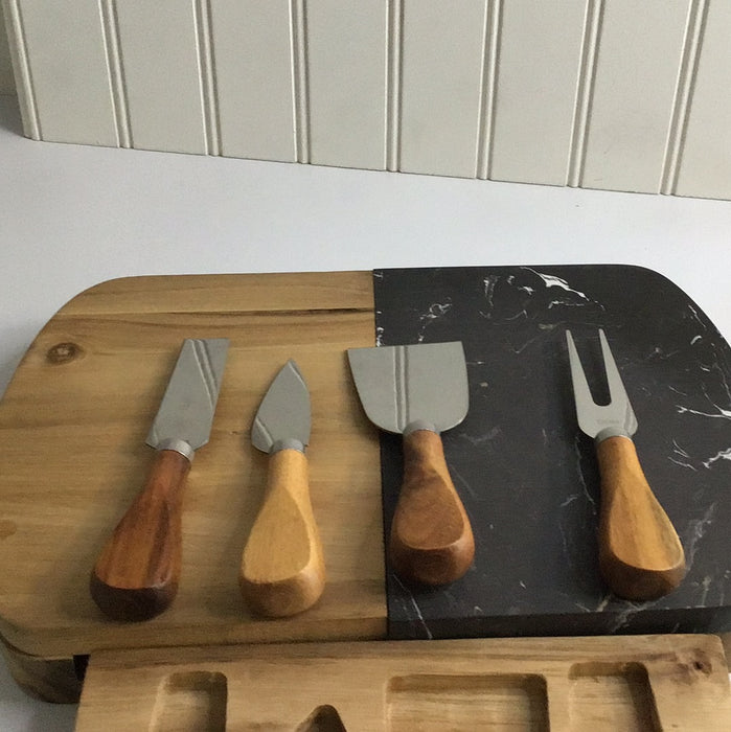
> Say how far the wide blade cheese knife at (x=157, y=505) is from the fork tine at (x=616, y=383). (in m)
0.210 metres.
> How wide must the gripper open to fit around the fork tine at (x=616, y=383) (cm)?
0.6 centimetres.
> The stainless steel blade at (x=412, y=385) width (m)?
0.052 metres.
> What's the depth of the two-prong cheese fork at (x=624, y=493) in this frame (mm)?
500 millimetres.
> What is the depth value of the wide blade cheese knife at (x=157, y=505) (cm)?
49.9 centimetres.
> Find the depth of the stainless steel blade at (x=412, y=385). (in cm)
56.8 centimetres.
